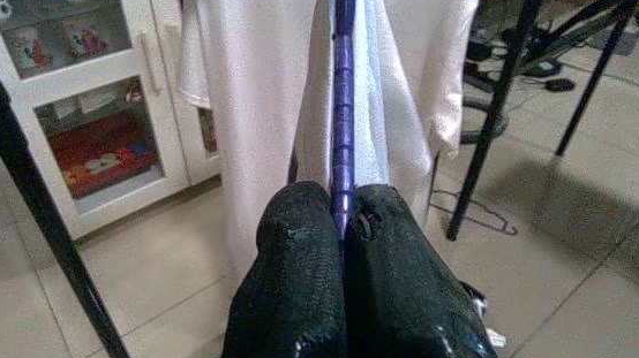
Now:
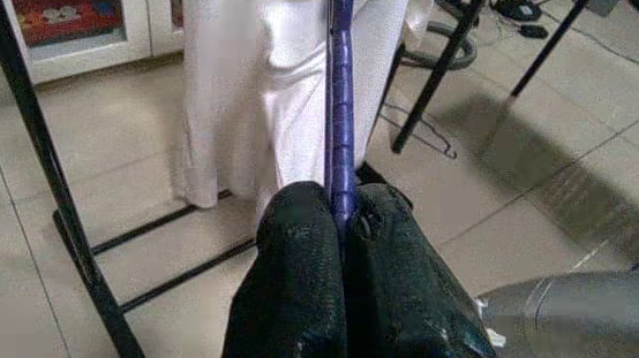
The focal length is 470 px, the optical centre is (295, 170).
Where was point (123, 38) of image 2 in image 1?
[161, 173]
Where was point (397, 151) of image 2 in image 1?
[452, 238]
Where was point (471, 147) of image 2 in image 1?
[529, 219]
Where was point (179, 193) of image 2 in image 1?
hidden
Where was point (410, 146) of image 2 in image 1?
[464, 230]
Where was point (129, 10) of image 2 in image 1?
[164, 147]
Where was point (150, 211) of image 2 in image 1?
[210, 349]
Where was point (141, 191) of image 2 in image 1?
[198, 329]
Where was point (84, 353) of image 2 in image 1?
out of view
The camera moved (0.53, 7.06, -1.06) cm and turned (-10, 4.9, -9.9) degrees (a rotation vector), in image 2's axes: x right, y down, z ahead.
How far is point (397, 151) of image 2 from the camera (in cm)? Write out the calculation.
Same point in image 1: (452, 238)
Lens distortion: small
Corrected for the turn = (452, 238) rotated by (10, -4.9, 9.9) degrees = (400, 177)
Parallax in y = 177 − 151 = 26 px
Pixels from centre = 177 − 170 = 7 px
Depth = (focal length × move down − pixels from centre × move ahead) / parallax = (470 × 7.06 − 7 × (-1.06)) / 26 = (3318.2 − (-7.42)) / 26 = 3325.62 / 26 = 127.9 cm
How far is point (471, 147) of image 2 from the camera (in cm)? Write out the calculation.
Same point in image 1: (529, 219)
Lens distortion: small
Corrected for the turn = (529, 219) rotated by (10, -4.9, 9.9) degrees = (475, 171)
Parallax in y = 171 − 147 = 24 px
Pixels from centre = 171 − 170 = 1 px
Depth = (focal length × move down − pixels from centre × move ahead) / parallax = (470 × 7.06 − 1 × (-1.06)) / 24 = (3318.2 − (-1.06)) / 24 = 3319.26 / 24 = 138.3 cm
